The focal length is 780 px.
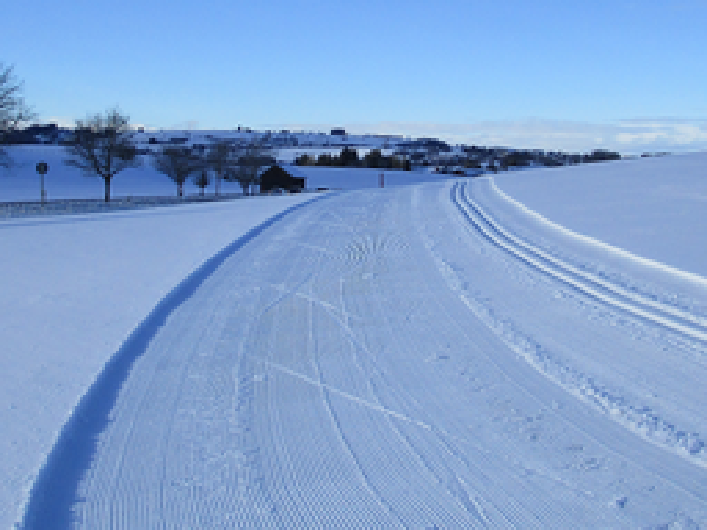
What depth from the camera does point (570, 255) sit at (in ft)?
38.4

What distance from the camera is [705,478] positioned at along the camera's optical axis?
176 inches

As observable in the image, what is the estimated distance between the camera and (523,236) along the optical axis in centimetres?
1429

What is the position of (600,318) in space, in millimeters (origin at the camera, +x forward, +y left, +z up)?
(7892, -2460, -495)

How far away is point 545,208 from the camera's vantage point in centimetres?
1819

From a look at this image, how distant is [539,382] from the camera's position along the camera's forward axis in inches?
242

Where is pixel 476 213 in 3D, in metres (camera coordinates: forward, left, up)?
(18.90, -3.00, 1.30)

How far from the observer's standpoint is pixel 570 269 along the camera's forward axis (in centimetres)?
1059

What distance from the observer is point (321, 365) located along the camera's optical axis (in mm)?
6897

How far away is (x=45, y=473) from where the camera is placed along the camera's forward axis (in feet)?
15.6

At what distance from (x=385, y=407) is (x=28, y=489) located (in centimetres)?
239

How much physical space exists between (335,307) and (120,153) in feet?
160

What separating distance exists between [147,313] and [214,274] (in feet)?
8.90

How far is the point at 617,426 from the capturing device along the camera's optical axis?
5.24 m

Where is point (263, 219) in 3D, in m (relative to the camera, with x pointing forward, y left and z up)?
(20.36, 2.31, 1.26)

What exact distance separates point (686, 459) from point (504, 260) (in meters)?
7.09
